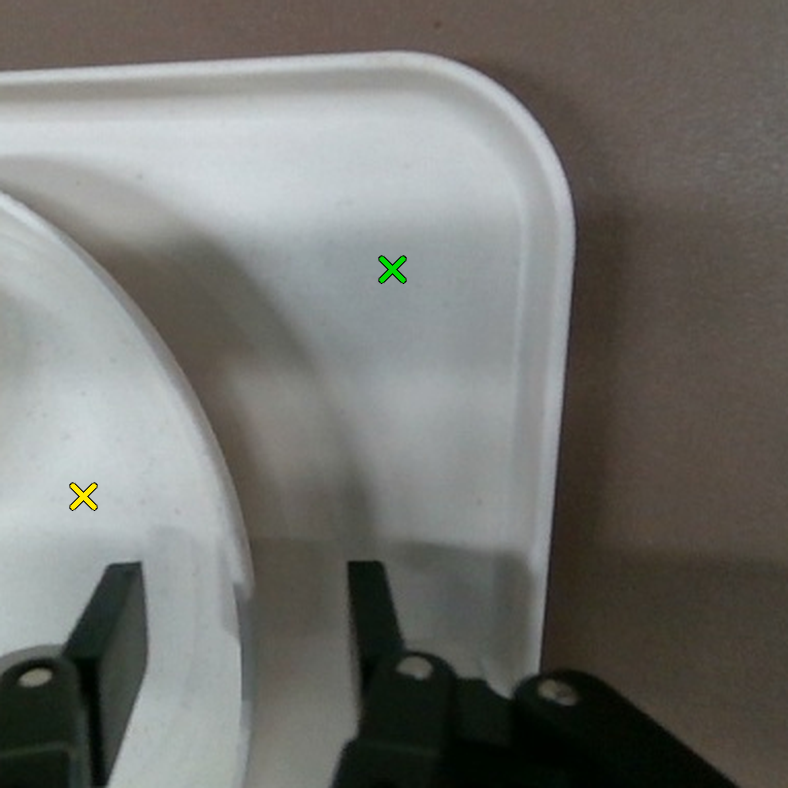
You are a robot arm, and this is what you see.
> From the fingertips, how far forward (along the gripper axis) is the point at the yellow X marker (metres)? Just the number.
0.035
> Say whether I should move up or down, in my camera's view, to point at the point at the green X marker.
up
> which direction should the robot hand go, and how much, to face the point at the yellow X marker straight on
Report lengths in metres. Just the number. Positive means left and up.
[0.041, 0.010]
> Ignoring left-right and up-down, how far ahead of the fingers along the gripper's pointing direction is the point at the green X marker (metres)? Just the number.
0.007
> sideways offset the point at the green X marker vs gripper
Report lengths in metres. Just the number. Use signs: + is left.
-0.031
